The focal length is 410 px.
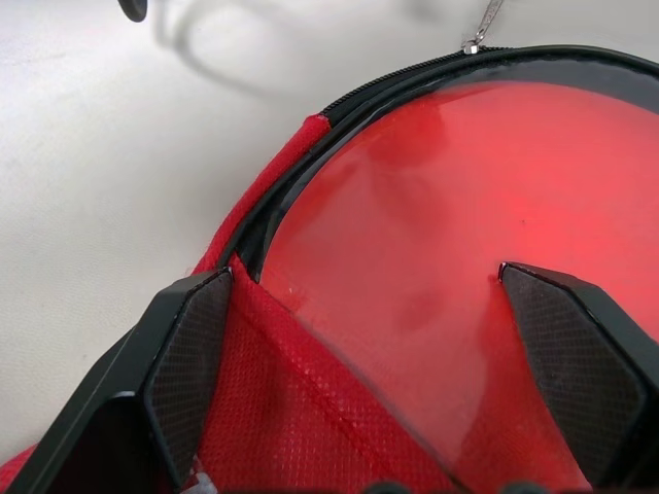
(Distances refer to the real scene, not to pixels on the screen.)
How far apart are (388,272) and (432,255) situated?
0.042ft

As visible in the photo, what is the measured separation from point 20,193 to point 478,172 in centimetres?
13.8

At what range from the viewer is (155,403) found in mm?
60

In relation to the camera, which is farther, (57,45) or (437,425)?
(57,45)

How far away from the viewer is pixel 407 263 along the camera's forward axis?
105 mm

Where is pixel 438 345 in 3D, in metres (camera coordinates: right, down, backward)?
(0.027, 0.023, -0.095)

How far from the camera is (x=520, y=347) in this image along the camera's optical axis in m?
0.096

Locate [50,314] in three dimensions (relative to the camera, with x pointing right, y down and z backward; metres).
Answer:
(-0.074, 0.018, -0.108)

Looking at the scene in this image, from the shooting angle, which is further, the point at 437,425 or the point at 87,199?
the point at 87,199

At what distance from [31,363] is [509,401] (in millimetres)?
116

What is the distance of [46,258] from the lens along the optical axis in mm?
115

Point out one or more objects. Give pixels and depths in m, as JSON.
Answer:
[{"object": "paddle", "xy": [484, 257], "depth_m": 0.106}]

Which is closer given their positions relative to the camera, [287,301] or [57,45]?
[287,301]

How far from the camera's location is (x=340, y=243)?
10.6 cm

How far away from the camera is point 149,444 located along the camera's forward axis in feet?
0.203

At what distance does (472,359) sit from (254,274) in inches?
2.19

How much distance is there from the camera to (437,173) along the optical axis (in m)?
0.116

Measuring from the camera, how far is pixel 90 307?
0.111 meters
